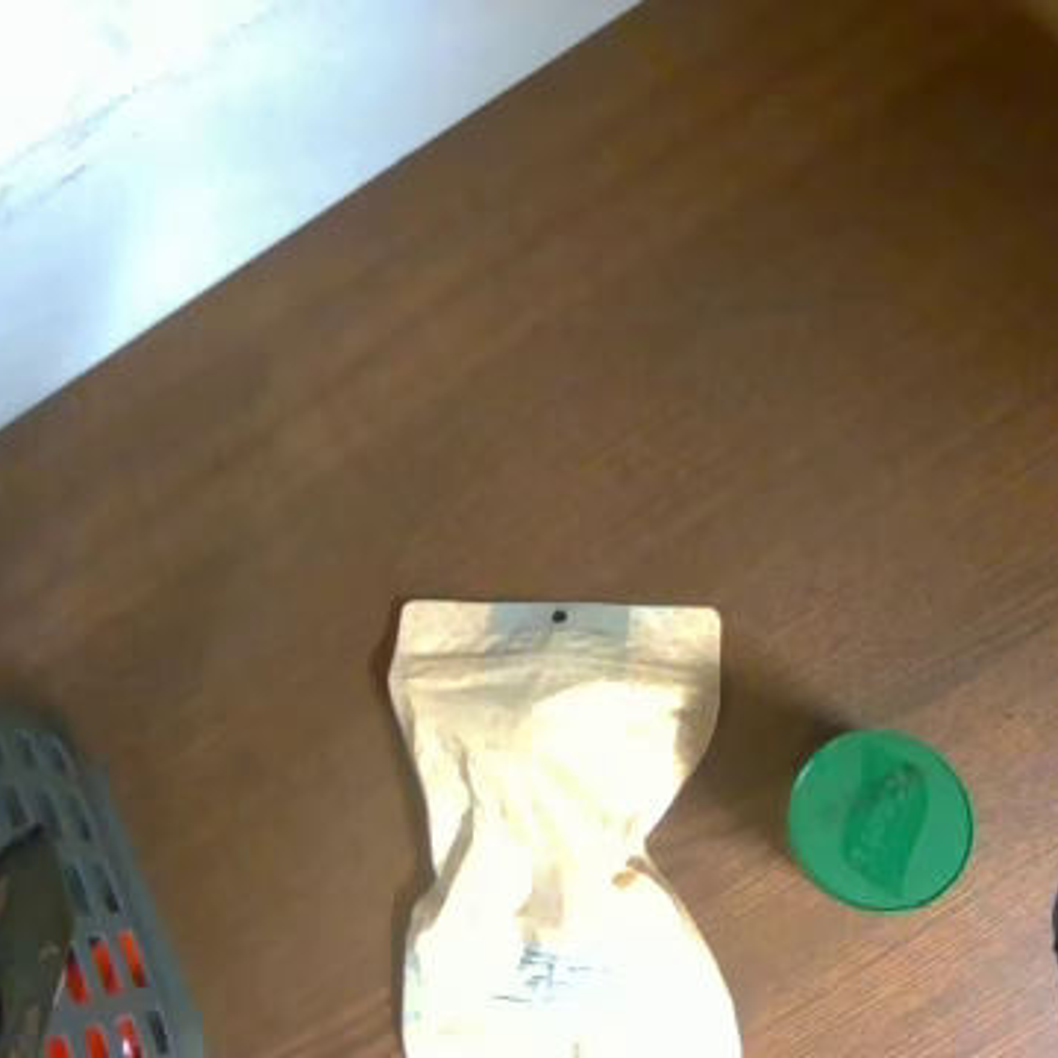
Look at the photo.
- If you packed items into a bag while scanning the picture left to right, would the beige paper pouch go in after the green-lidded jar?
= no
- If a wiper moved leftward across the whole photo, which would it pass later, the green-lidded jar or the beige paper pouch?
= the beige paper pouch
